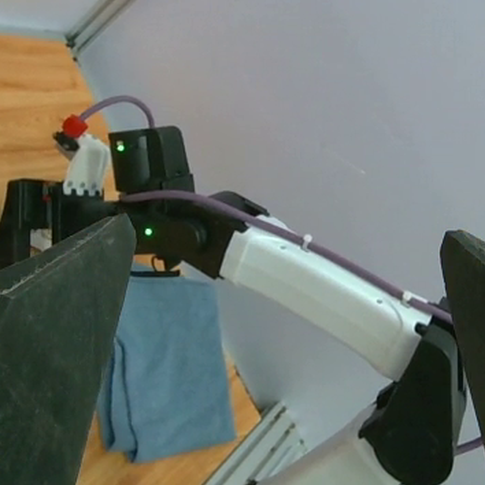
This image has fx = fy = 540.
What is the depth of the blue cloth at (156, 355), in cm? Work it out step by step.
Physical size ≈ 23.3 cm
Opposite edges: (146, 276), (170, 456)
Apparent size = sqrt((170 - 146)^2 + (456 - 276)^2) = 182 px
Distance = focal length * physical size / apparent size = 540 * 23.3 / 182 = 69.1 cm
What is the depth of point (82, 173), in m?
0.553
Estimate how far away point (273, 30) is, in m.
0.813
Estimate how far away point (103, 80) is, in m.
0.964
